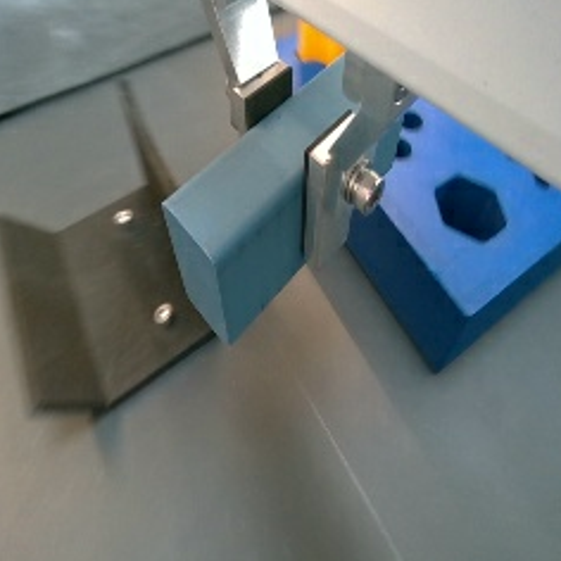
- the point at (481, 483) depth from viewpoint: 199 mm
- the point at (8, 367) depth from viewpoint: 227 mm
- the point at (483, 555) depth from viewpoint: 184 mm
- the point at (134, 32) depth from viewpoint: 377 mm
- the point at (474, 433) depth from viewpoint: 212 mm
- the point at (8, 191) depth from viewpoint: 297 mm
